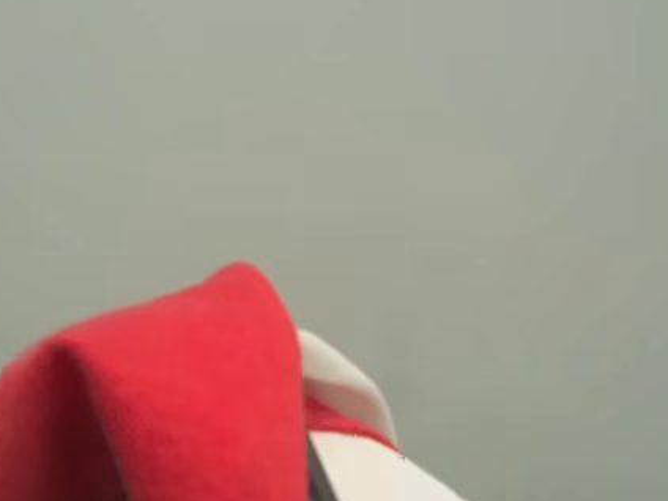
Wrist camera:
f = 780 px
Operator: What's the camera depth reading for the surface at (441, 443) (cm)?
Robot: The surface at (441, 443) sits about 60.9 centimetres away.
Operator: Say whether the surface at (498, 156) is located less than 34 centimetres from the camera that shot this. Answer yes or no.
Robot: No
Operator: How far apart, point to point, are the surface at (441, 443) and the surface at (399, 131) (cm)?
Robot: approx 24.1 centimetres
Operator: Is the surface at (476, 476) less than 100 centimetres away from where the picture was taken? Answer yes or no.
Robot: Yes
